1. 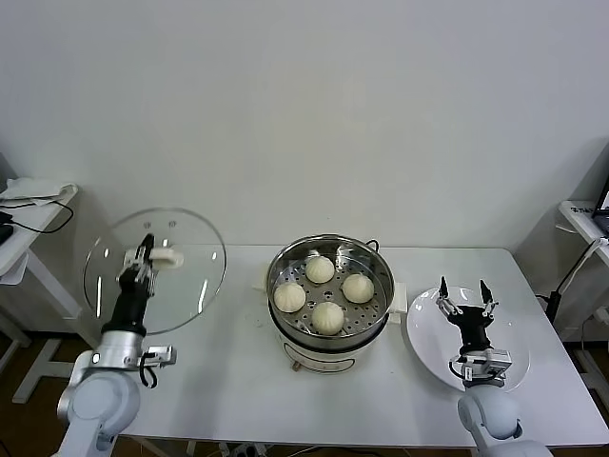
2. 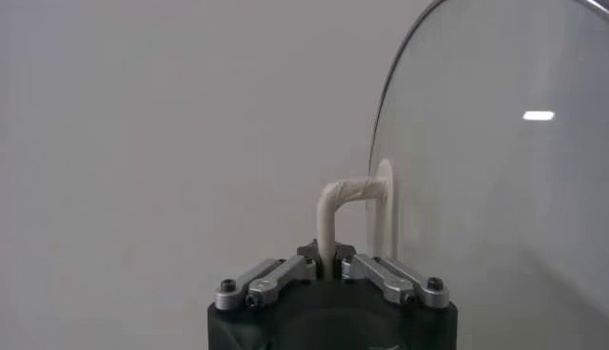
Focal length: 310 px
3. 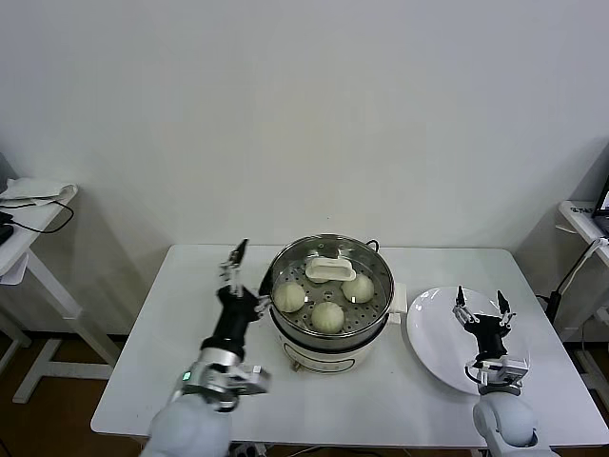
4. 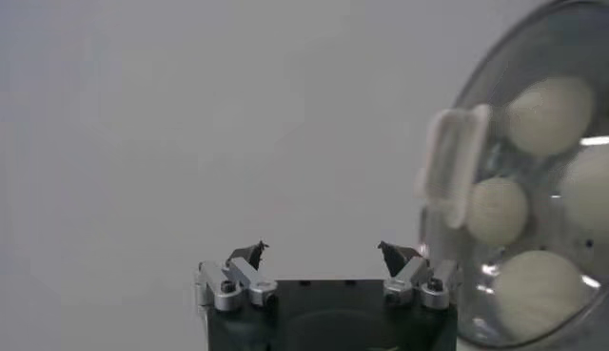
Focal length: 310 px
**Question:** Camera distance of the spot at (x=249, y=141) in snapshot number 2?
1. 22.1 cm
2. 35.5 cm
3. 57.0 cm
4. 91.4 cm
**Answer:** 3. 57.0 cm

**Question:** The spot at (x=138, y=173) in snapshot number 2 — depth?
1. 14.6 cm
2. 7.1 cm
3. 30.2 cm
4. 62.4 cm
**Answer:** 4. 62.4 cm

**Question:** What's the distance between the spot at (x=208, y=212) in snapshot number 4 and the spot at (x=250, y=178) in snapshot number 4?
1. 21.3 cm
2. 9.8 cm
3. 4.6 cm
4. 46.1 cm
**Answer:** 2. 9.8 cm

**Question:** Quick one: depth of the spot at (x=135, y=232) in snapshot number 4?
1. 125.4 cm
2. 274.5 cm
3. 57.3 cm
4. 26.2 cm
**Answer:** 3. 57.3 cm

